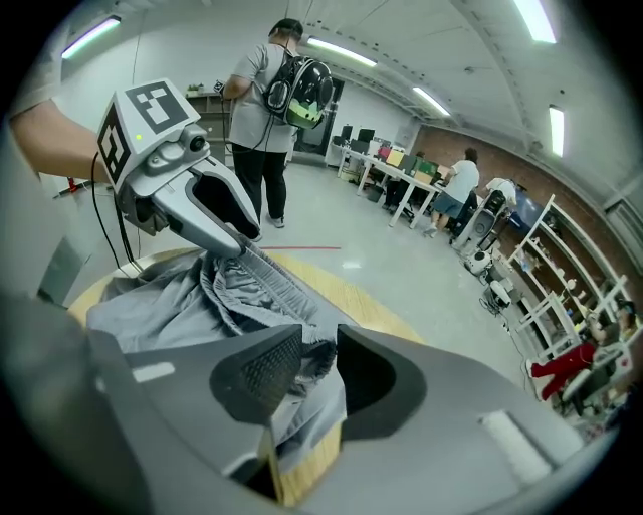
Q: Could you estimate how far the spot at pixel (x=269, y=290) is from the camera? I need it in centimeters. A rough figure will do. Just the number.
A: 17
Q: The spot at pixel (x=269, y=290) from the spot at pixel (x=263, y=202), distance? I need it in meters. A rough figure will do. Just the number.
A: 2.02
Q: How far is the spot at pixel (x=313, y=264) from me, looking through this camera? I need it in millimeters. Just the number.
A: 1301
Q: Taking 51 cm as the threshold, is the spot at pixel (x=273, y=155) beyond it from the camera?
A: Yes
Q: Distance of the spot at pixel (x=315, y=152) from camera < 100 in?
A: No
